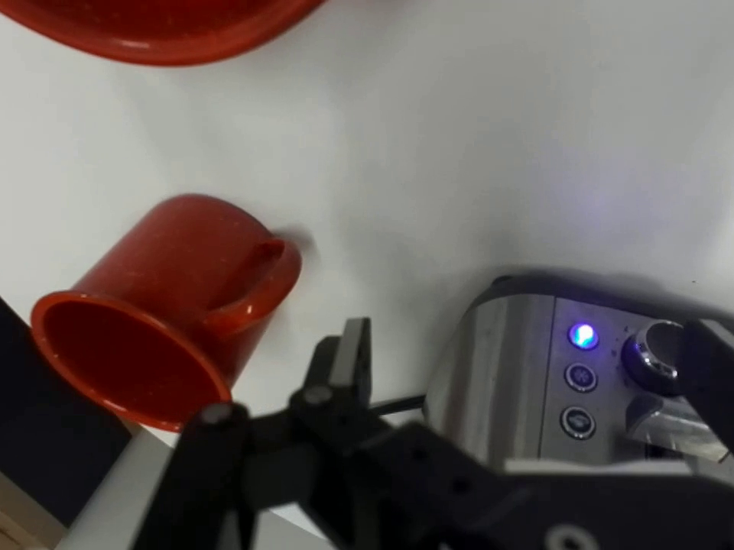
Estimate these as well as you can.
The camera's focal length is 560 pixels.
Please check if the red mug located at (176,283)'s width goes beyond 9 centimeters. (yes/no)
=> no
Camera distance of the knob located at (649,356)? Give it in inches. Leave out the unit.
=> 7.4
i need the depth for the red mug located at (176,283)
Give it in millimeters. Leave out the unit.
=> 224
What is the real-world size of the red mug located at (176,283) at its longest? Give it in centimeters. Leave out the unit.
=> 11.2
